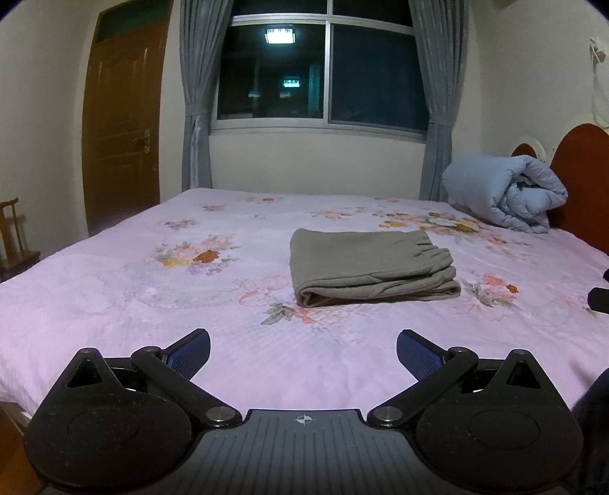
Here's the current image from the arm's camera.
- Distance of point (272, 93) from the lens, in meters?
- 1.80 m
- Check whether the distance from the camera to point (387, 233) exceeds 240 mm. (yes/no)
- yes
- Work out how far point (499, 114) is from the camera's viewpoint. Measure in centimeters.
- 146 cm
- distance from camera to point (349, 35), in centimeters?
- 161 cm
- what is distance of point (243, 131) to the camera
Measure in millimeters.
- 1832 mm
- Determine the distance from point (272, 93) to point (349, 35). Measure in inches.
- 30 in
